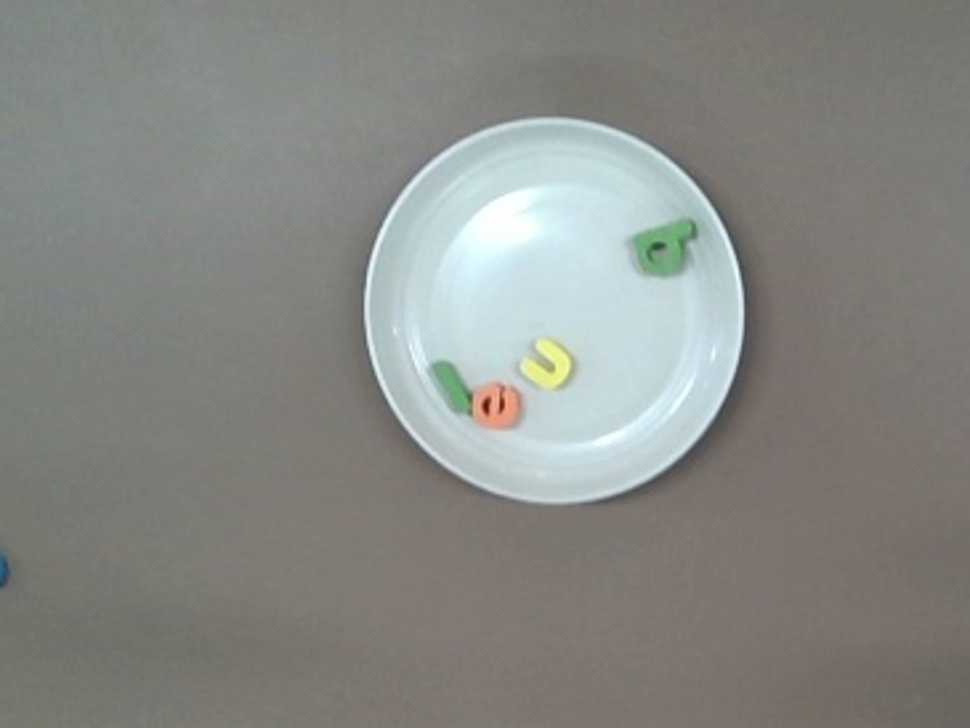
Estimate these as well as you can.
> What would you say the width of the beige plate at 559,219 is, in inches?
Probably around 8 inches.
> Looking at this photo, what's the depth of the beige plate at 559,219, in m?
That's 0.54 metres.
